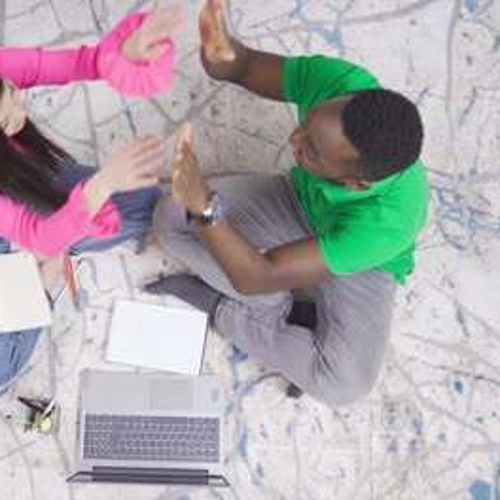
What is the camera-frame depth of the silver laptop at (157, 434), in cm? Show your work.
Edges: (77, 428), (221, 427)
Physical size across the line of sight ≈ 34.0 cm
Apparent size = sqrt((221 - 77)^2 + (428 - 427)^2) = 144 px
Focal length ≈ 650 px
Depth = focal length * physical size / apparent size = 650 * 34.0 / 144 = 153.5 cm
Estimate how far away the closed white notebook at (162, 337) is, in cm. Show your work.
Edges: (107, 330), (205, 344)
Physical size across the line of sight ≈ 24.2 cm
Apparent size = sqrt((205 - 107)^2 + (344 - 330)^2) = 99 px
Depth = focal length * physical size / apparent size = 650 * 24.2 / 99 = 158.9 cm
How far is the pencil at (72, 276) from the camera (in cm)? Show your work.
Edges: (67, 253), (76, 305)
Physical size across the line of sight ≈ 12.8 cm
Apparent size = sqrt((76 - 67)^2 + (305 - 253)^2) = 53 px
Depth = focal length * physical size / apparent size = 650 * 12.8 / 53 = 157.0 cm
